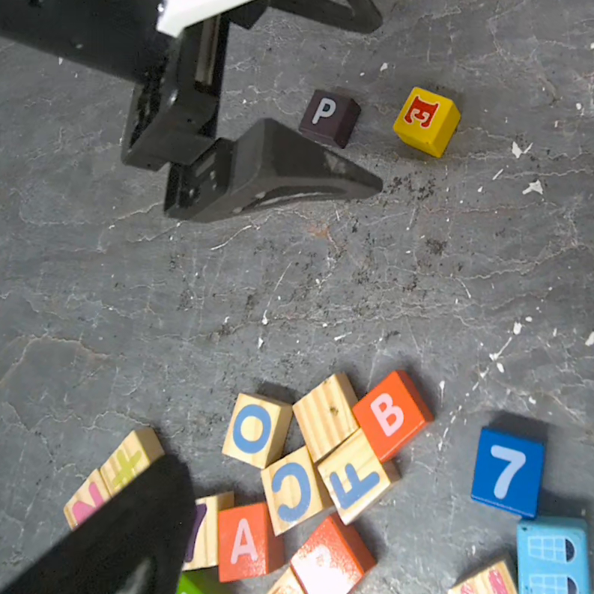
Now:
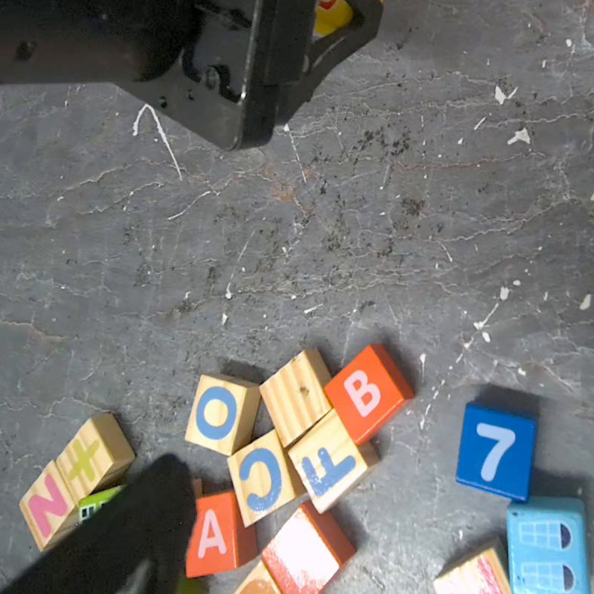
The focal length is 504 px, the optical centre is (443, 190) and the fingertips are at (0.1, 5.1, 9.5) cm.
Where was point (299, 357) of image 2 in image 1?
[329, 380]
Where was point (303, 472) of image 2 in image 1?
[331, 486]
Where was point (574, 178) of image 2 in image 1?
[581, 227]
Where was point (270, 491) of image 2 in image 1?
[299, 503]
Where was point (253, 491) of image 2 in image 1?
[284, 502]
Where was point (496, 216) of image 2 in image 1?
[511, 258]
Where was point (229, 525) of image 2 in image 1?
[260, 534]
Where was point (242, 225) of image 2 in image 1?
[279, 257]
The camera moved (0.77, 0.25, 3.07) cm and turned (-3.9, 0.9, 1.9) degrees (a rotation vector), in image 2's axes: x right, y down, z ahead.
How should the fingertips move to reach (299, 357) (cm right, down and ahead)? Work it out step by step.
Same point in image 1: (329, 380)
Lens distortion: small
With the camera's turn undone = (329, 380) rotated by (3.9, -0.9, -1.9) degrees = (329, 346)
Shift in x = 329 − 299 = 30 px
Pixels from centre = 329 − 443 = -114 px
Depth = (focal length × move right − pixels from centre × move ahead) / shift = (504 × 0.77 − (-114) × 3.07) / 30 = (388.08 − (-349.98)) / 30 = 738.06 / 30 = 24.6 cm
Right of the camera ≈ -7.0 cm
Down from the camera ≈ 7.6 cm
From the fingertips = (right, down, depth) − fingertips = (-7.0, 7.6, 24.6) − (0.1, 5.1, 9.5) = (-7.1, 2.5, 15.1) cm
Would closing now pinch that exact spot? no
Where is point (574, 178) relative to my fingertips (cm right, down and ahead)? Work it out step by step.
Same point in image 1: (581, 227)
Lens distortion: small, but non-square pixels can throw off triangulation
Depth ≈ 23.8 cm
Right of the camera = (x − centre x) × depth / focal length = (574 − 443) × 23.8 / 504 = 6.2 cm
Down from the camera = (y − centre y) × depth / focal length = (178 − 190) × 23.8 / 504 = -0.6 cm
From the fingertips = (right, down, depth) − fingertips = (6.2, -0.6, 23.8) − (0.1, 5.1, 9.5) = (6.1, -5.7, 14.3) cm
Would closing now pinch that exact spot? no
